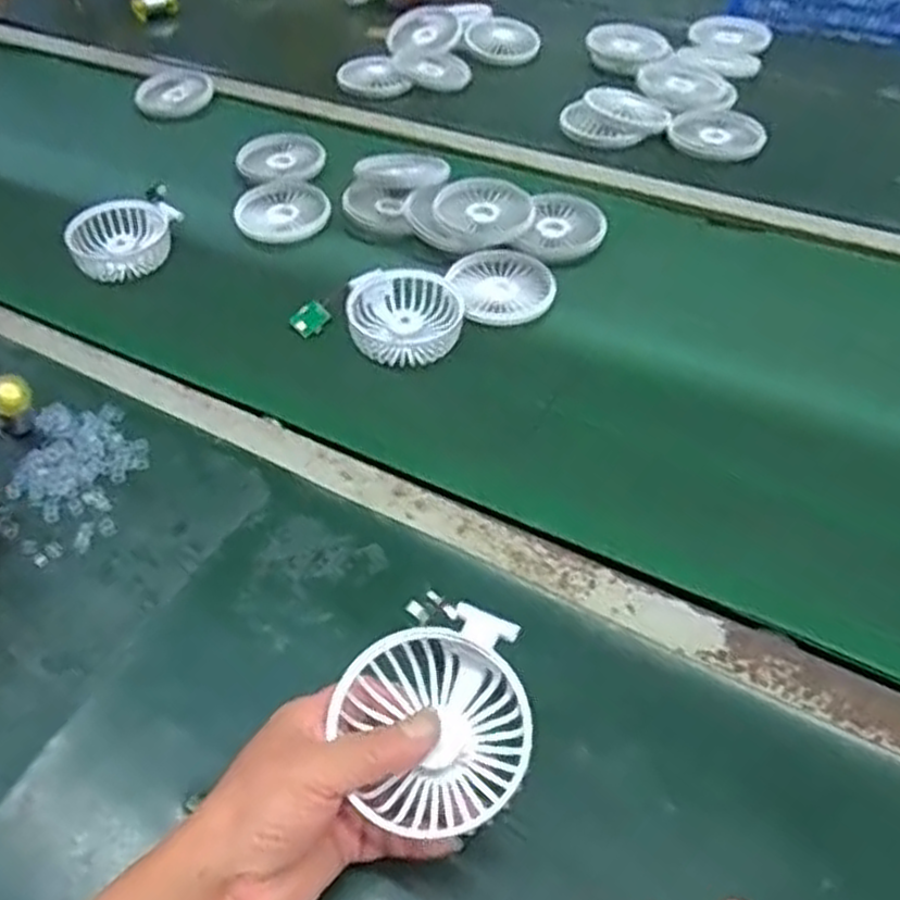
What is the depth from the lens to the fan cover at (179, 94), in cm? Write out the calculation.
Opposite edges: (133, 97), (214, 92)
Real size across the view ≈ 9.5 cm
Size in the image = √((214 − 133)² + (97 − 92)²) = 81 px
Focal length ≈ 840 px
Depth = focal length × real size / size in the image = 840 × 9.5 / 81 = 98.5 cm
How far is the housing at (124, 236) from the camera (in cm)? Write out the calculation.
Opposite edges: (63, 240), (171, 240)
Real size across the view ≈ 9.9 cm
Size in the image = 171 − 63 = 108 px
Depth = focal length × real size / size in the image = 840 × 9.9 / 108 = 77.0 cm
